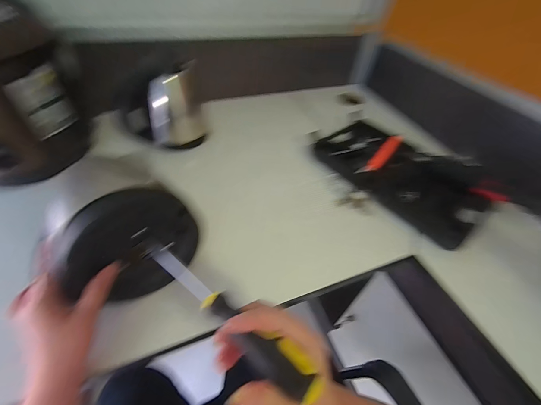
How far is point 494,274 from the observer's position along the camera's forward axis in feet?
1.448

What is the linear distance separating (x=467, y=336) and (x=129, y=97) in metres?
0.709

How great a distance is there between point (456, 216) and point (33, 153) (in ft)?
2.424

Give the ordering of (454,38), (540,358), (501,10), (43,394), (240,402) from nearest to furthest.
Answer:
(240,402) < (43,394) < (540,358) < (501,10) < (454,38)

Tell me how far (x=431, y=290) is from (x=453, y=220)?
13.1 cm

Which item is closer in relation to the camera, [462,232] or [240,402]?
[240,402]

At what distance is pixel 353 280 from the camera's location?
1.257 feet

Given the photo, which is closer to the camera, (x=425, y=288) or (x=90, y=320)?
(x=90, y=320)

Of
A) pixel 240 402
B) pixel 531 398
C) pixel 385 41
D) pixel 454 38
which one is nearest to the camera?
pixel 240 402

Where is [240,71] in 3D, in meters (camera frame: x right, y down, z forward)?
(-0.081, -0.358, 0.681)

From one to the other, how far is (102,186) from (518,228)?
65.8 cm

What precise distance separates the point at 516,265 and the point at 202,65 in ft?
2.454

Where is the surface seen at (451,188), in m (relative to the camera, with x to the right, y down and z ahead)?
(0.354, -0.027, 0.488)

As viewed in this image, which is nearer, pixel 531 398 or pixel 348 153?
pixel 531 398

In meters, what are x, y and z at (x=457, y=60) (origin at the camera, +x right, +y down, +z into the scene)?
(0.428, -0.324, 0.569)

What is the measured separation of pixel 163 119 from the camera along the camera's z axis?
52.2 centimetres

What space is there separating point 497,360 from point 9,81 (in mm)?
764

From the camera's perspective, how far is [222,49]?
2.047 ft

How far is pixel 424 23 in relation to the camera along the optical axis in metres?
0.589

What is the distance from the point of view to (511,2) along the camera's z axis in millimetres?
465

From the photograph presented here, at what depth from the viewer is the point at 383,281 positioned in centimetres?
56.5

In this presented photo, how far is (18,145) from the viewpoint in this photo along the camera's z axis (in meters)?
0.391

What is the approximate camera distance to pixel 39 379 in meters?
0.242
